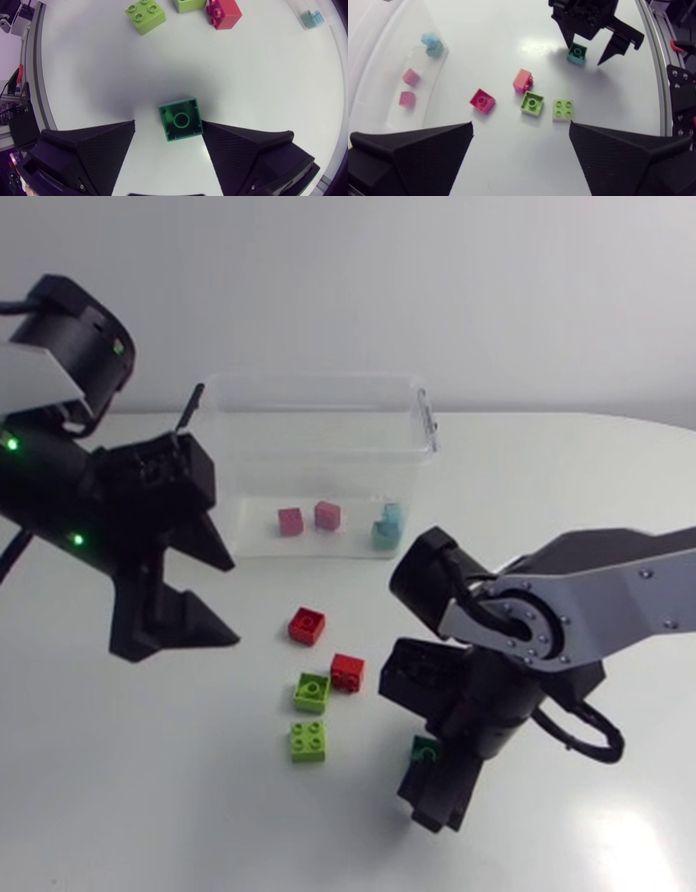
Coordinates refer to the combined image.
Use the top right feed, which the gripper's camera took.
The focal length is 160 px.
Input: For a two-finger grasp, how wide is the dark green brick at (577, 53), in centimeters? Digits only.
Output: 3.3
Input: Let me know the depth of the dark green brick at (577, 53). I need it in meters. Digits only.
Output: 0.292
